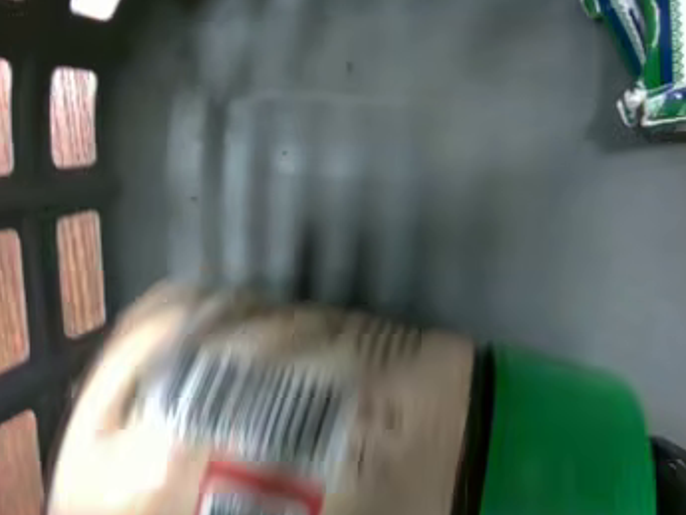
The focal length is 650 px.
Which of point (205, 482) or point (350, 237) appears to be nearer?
point (205, 482)

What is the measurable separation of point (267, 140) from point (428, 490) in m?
0.087

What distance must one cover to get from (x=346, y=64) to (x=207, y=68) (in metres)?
0.031

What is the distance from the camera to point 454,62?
13.1 centimetres

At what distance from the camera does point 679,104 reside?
0.101 metres

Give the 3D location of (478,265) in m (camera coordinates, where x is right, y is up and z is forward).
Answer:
(0.028, -0.002, 0.138)

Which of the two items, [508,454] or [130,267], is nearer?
[508,454]

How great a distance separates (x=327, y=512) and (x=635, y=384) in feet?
0.282

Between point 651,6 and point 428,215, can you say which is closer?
point 651,6

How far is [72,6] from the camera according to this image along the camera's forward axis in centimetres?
11.4

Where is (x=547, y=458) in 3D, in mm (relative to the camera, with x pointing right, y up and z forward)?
(25, -25, 82)

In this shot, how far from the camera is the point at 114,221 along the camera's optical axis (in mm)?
139

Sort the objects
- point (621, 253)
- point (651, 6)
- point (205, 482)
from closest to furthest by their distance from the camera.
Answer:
point (205, 482) < point (651, 6) < point (621, 253)

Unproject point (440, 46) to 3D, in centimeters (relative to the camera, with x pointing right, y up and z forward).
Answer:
(1.9, 4.2, 13.1)

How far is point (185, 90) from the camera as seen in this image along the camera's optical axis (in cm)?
14.1

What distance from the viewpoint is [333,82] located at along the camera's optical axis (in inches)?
5.38

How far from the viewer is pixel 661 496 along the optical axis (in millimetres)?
85

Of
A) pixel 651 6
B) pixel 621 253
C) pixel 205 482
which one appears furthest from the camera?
pixel 621 253

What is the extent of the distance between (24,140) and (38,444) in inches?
2.30

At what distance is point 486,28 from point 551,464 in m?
0.085

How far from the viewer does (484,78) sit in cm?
13.0

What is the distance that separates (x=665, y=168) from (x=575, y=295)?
30 millimetres

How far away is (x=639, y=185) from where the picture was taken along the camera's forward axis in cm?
12.8
